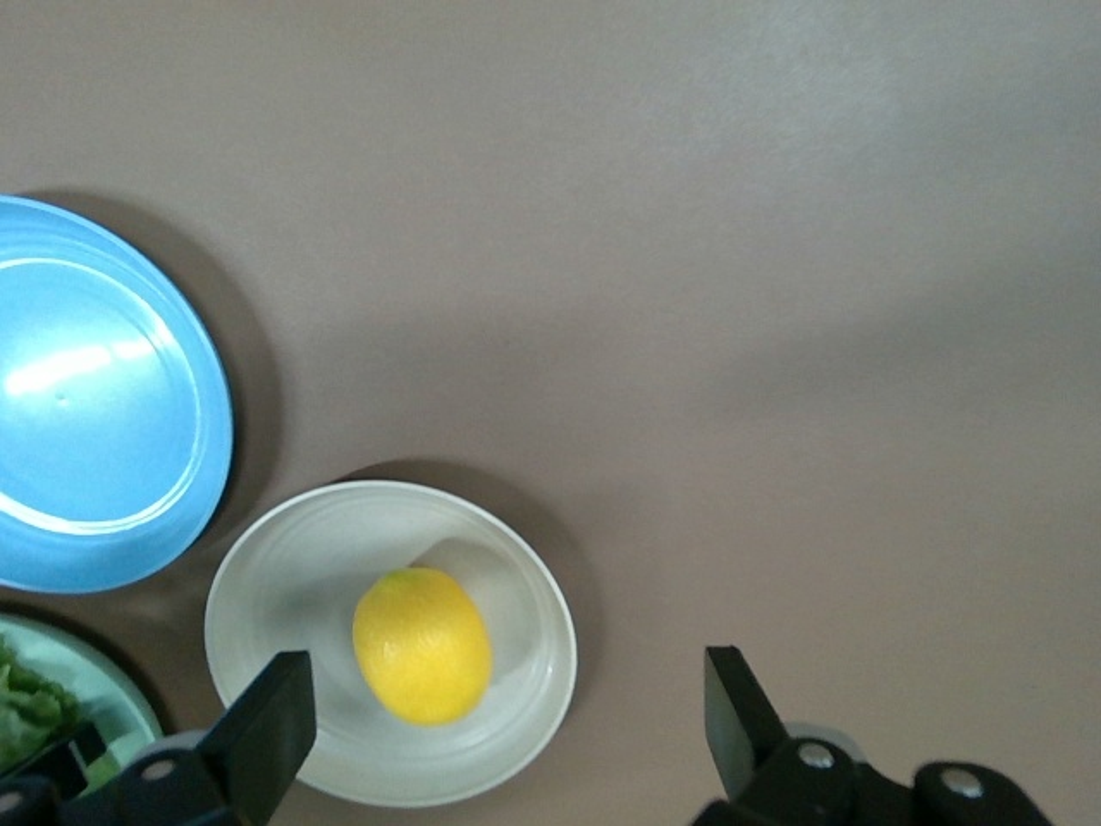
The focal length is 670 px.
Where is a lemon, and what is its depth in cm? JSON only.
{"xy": [422, 646], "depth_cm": 30.0}
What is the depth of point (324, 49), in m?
0.297
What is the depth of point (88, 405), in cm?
33.3
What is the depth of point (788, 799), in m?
0.094
